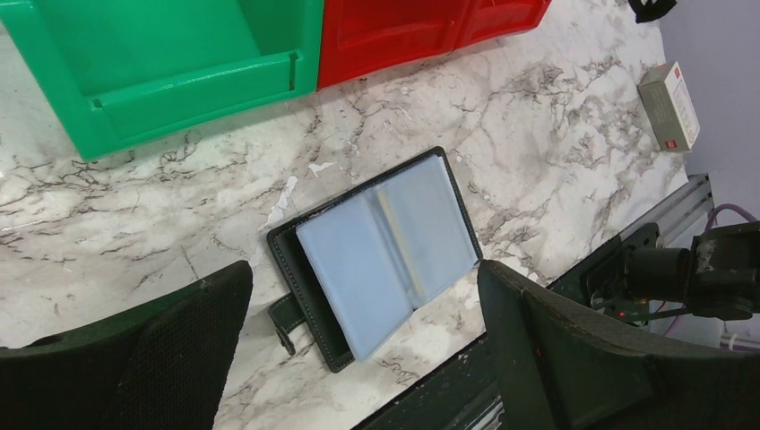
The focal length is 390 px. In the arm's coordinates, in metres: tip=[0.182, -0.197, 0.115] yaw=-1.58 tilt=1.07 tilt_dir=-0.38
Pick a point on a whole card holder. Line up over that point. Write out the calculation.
Whole card holder: at (302, 306)
Where the gripper would land: (277, 262)
Error right in the image ≈ 0.016 m
Error up in the image ≈ -0.028 m
Image right, in the arm's axes = (cos(yaw), sin(yaw)) = (cos(-1.58), sin(-1.58)) = (-0.009, -1.000)
Image up, in the arm's axes = (-sin(yaw), cos(yaw)) = (1.000, -0.009)
Move = error right * image right + error up * image up = 0.016 * (-0.009, -1.000) + (-0.028) * (1.000, -0.009) = (-0.028, -0.016) m
New position = tip + move = (0.182, -0.197) + (-0.028, -0.016) = (0.154, -0.213) m
Length of the move = sqrt((-0.028)^2 + (-0.016)^2) = 0.032 m
Already lined up (within 0.02 m)? 0.032 >= 0.02, so no
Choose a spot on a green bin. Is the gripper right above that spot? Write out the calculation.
Green bin: at (149, 67)
Where the gripper would land: (277, 262)
Error right in the image ≈ -0.072 m
Error up in the image ≈ 0.102 m
Image right, in the arm's axes = (cos(yaw), sin(yaw)) = (cos(-1.58), sin(-1.58)) = (-0.009, -1.000)
Image up, in the arm's axes = (-sin(yaw), cos(yaw)) = (1.000, -0.009)
Move = error right * image right + error up * image up = -0.072 * (-0.009, -1.000) + 0.102 * (1.000, -0.009) = (0.103, 0.071) m
New position = tip + move = (0.182, -0.197) + (0.103, 0.071) = (0.285, -0.126) m
Length of the move = sqrt(0.103^2 + 0.071^2) = 0.125 m
Lined up (within 0.02 m)? 0.125 >= 0.02, so no
